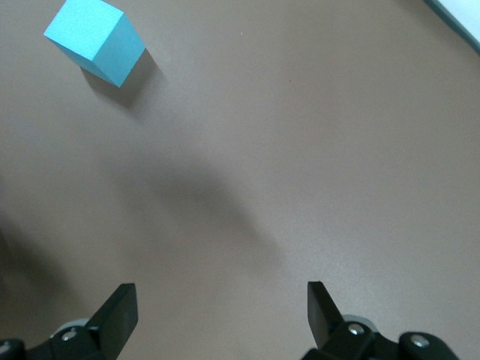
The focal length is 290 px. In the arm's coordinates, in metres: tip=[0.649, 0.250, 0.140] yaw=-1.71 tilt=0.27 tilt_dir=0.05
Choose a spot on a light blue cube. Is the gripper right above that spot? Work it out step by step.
Light blue cube: pixel (91, 30)
Spot straight below the gripper: (237, 258)
Error right in the image: about -0.137 m
Error up in the image: about 0.225 m
Image right, in the arm's axes = (cos(yaw), sin(yaw)) = (cos(-1.71), sin(-1.71)) = (-0.139, -0.990)
Image up, in the arm's axes = (-sin(yaw), cos(yaw)) = (0.990, -0.139)
Move = error right * image right + error up * image up = -0.137 * (-0.139, -0.990) + 0.225 * (0.990, -0.139) = (0.242, 0.104) m
New position = tip + move = (0.649, 0.250) + (0.242, 0.104) = (0.891, 0.354) m
Length of the move = sqrt(0.242^2 + 0.104^2) = 0.263 m
Lined up (within 0.02 m)? 0.263 >= 0.02, so no
